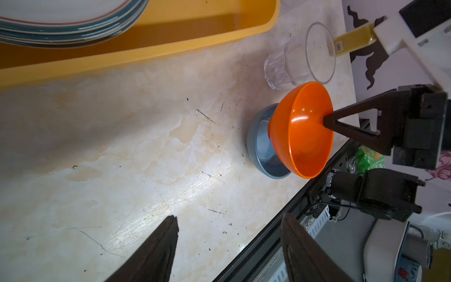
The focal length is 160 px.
- By how much should the gripper move forward to bring its tips level with the orange bowl seen at (301, 139)?
1. 0.15 m 2. 0.08 m 3. 0.05 m
- 1. 0.15 m
- Q: lateral offset of the orange bowl seen at (301, 139) from the end effector's fingertips.
1. 0.11 m to the right 2. 0.11 m to the left
- 1. 0.11 m to the right
